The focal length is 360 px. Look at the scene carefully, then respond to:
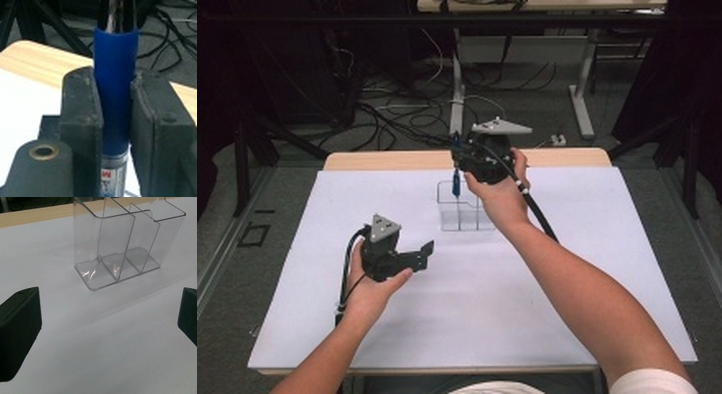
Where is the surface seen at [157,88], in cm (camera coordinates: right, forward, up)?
(1.5, 9.4, 0.3)

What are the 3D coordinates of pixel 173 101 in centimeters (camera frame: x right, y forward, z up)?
(1.8, 8.7, -0.1)

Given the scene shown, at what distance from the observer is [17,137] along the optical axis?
1.347ft

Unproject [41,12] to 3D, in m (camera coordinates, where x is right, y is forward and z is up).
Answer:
(-0.231, 1.401, 0.349)

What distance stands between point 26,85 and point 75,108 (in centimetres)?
40.7

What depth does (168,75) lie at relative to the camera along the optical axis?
1449 millimetres

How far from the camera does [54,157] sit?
69 mm

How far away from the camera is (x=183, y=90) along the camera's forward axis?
18.26 inches

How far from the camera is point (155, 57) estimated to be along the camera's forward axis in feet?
5.030

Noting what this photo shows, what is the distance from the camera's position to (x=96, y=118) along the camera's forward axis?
0.257ft

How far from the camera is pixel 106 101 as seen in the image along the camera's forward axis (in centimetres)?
10.0

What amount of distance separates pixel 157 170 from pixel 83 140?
0.018 metres

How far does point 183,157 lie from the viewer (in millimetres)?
77

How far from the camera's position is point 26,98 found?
18.00 inches

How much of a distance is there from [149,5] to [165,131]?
168.0 cm
